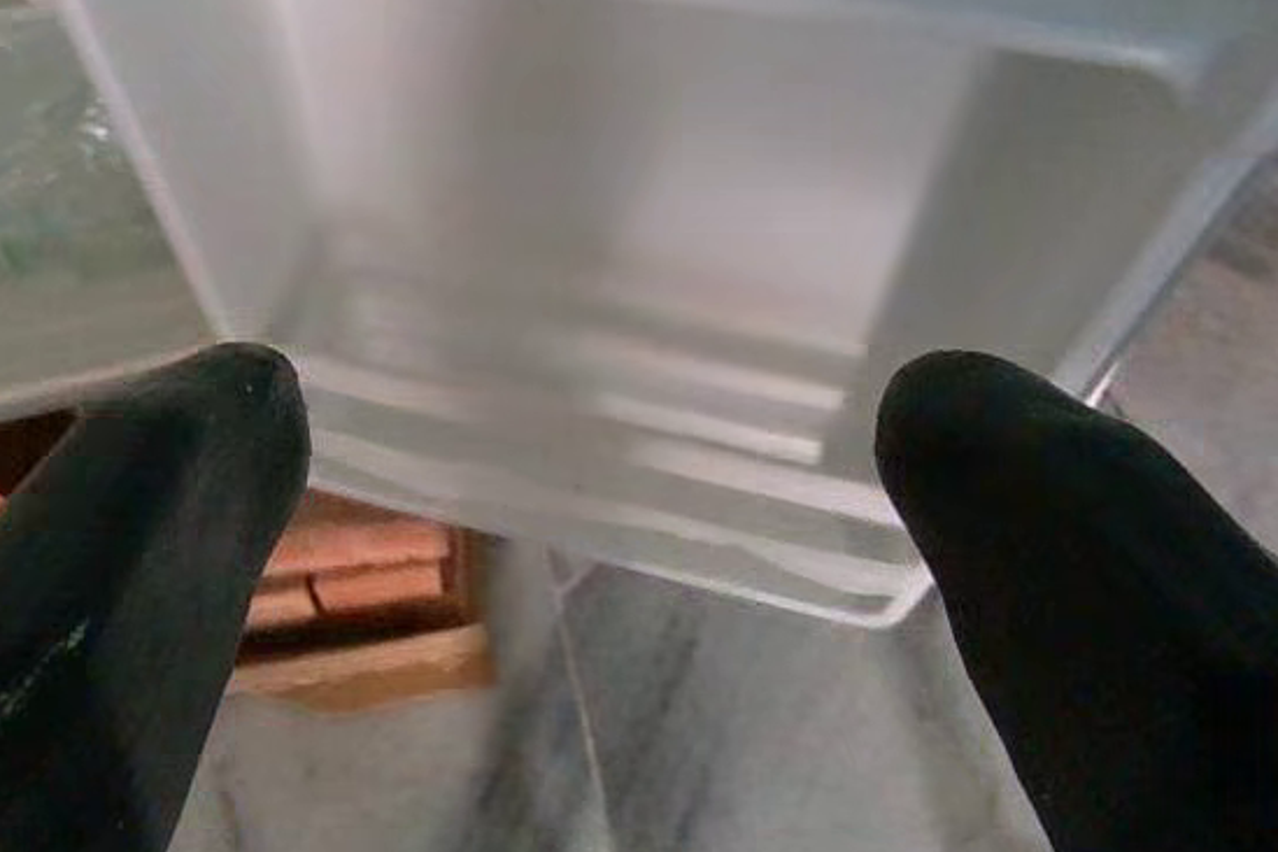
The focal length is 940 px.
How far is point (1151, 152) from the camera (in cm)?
25.6
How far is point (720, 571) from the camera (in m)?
0.508
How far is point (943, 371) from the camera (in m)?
0.093
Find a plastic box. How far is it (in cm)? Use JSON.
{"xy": [604, 238], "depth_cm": 46.0}
